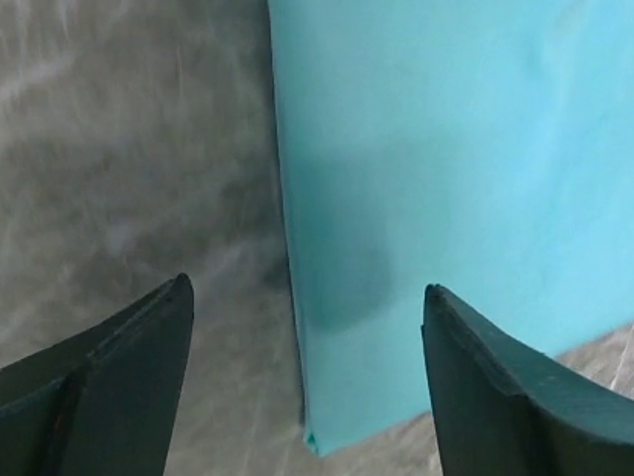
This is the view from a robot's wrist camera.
In terms of distance to the camera, which is greater: the point at (79, 77) or the point at (419, 113)? Answer: point at (419, 113)
How far off is the point at (479, 40) from the point at (419, 113)? [millimeters] Number only. Answer: 29
need distance the point at (193, 14) to the point at (79, 77)
[millimeters] Number only. Answer: 33
Check if the point at (479, 40) is closer to camera than the point at (193, 14). Answer: nope
The point at (503, 273) and the point at (60, 65): distance? [millimeters] Number only. Answer: 157
what depth is the point at (503, 273) at
[millimeters] Number only. Answer: 216
